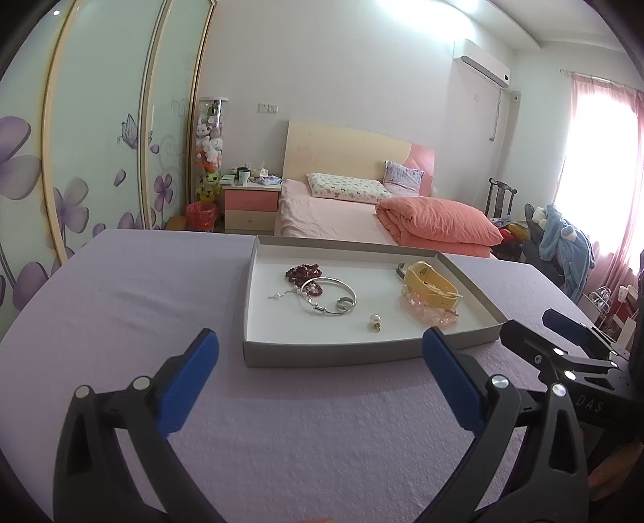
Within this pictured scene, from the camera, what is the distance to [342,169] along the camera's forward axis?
2.120 meters

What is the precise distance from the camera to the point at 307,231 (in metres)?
1.244

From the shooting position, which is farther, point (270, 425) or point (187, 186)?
point (187, 186)

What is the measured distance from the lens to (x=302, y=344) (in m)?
0.191

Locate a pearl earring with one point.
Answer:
[375,321]

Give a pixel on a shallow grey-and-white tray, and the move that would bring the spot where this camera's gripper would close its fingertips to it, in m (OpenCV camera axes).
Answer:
[322, 356], offset (0.002, 0.046, 0.072)

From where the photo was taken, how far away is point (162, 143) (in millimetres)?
1280

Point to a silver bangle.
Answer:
(331, 300)

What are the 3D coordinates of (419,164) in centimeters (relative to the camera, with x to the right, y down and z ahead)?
(98.1, -97.9, 219.8)

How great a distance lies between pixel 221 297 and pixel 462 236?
1292 mm

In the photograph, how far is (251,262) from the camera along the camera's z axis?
299 mm

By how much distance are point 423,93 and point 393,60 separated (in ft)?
1.494

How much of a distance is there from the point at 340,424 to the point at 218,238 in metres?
0.349

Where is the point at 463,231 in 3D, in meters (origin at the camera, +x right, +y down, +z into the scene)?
(0.782, -0.174, 1.190)

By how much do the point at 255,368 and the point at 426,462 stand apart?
0.553 feet

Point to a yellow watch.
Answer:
(429, 284)

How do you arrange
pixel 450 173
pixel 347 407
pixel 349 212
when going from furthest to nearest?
pixel 450 173, pixel 349 212, pixel 347 407

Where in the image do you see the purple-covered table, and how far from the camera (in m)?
[121,290], 0.242 m

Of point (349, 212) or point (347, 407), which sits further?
point (349, 212)

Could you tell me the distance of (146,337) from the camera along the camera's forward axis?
19.7 cm

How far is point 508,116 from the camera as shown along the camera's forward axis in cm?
205.3

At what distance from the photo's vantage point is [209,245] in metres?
0.375
